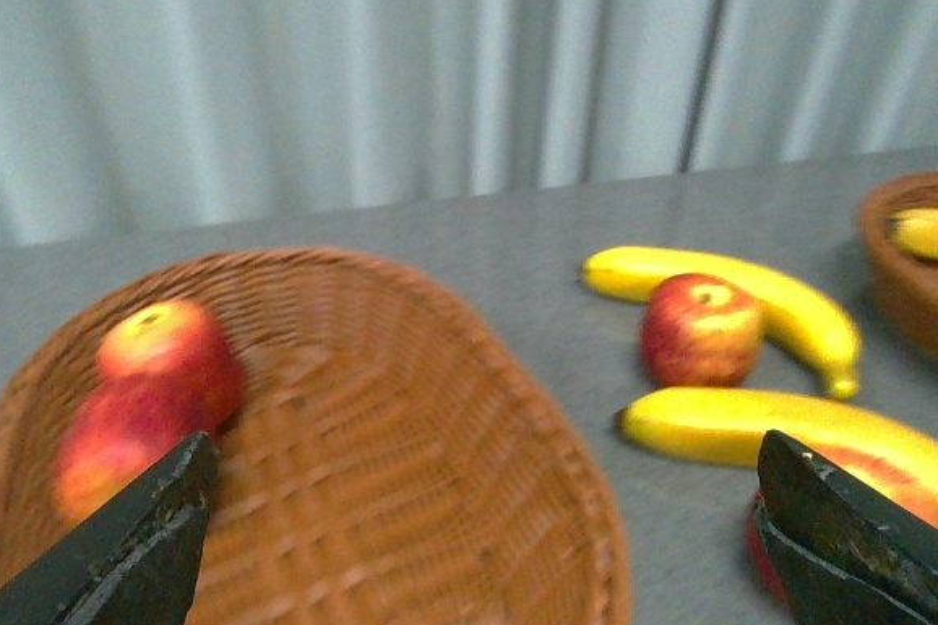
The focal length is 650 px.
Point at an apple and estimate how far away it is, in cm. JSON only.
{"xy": [701, 330], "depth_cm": 36.3}
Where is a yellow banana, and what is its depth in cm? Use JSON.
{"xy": [914, 228], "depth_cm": 48.3}
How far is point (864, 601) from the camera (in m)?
0.078
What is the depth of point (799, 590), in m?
0.089
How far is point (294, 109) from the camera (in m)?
0.600
